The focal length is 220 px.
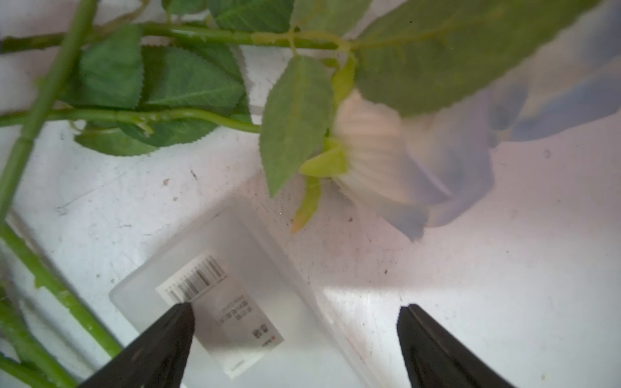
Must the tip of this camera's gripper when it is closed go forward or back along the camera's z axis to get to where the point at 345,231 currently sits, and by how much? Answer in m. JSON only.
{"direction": "forward", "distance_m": 0.034}

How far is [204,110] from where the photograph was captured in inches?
3.92

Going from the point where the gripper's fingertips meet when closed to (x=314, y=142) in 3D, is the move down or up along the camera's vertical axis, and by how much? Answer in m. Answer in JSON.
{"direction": "up", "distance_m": 0.068}

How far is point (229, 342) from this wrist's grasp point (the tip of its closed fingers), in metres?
0.040

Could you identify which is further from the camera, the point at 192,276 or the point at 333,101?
the point at 192,276

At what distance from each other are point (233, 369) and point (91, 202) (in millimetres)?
107

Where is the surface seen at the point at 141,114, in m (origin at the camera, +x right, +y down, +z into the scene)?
(-0.069, -0.032, 0.095)

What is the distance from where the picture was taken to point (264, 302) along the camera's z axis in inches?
4.10

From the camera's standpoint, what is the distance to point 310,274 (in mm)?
131

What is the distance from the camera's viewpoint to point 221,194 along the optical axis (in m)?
0.119

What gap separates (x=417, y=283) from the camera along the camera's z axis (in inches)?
5.42

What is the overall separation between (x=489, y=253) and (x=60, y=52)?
0.788ft

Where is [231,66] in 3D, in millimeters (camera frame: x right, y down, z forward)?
(-33, -57, 105)

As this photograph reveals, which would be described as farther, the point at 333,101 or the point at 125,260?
the point at 125,260

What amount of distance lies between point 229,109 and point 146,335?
9.2 centimetres

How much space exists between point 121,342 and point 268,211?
0.364ft

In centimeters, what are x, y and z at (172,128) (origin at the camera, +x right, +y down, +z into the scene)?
(-5.8, -2.8, 10.0)

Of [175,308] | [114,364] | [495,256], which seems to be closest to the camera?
[114,364]

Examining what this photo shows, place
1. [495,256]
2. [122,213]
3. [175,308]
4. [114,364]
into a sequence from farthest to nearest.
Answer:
[495,256] > [122,213] > [175,308] > [114,364]

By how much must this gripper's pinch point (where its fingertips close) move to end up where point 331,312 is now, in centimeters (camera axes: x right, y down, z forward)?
(1.9, 1.8, 4.0)

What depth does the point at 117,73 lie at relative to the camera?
0.092 meters

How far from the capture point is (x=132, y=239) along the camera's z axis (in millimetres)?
117

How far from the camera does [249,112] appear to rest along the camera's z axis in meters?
0.108

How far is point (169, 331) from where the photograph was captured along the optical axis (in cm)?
8.4

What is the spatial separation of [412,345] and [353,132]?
2.90 inches

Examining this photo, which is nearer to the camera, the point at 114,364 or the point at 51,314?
the point at 114,364

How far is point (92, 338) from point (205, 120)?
5.24 inches
